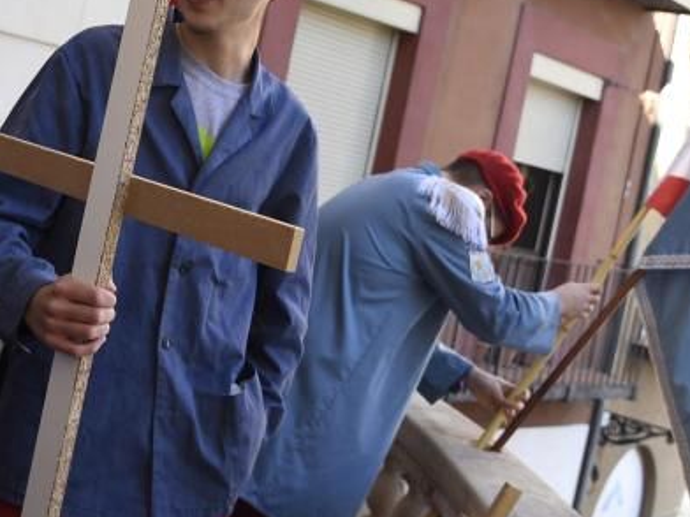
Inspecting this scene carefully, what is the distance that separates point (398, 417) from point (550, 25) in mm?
10029

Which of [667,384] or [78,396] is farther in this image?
[667,384]

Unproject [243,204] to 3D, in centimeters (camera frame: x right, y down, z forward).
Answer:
(-18, -9, 236)

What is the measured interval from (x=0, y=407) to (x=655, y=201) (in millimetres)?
2231

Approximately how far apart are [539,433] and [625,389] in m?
1.51

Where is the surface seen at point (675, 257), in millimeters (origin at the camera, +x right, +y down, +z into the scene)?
(839, -7, 3552)

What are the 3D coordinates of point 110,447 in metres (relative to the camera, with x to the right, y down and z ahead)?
(-0.39, 0.32, 2.24)

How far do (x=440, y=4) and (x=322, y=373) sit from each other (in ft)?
27.2

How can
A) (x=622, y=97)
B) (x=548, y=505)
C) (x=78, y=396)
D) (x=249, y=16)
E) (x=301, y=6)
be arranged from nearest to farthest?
(x=78, y=396), (x=249, y=16), (x=548, y=505), (x=301, y=6), (x=622, y=97)

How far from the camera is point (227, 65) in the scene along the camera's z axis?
245 cm

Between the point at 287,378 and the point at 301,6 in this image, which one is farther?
the point at 301,6

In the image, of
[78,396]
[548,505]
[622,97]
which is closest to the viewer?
[78,396]

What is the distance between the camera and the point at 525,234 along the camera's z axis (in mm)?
14623

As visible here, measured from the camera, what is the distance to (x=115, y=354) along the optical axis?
226 cm

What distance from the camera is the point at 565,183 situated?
571 inches

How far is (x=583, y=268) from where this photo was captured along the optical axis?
14.5 meters

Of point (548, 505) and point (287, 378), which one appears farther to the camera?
point (548, 505)

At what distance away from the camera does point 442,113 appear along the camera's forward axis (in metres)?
11.7

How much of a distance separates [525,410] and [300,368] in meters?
0.69

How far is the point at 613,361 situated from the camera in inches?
597

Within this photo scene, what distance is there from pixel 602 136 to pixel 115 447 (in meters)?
12.8

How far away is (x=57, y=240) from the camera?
230 centimetres

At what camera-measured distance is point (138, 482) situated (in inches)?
88.9
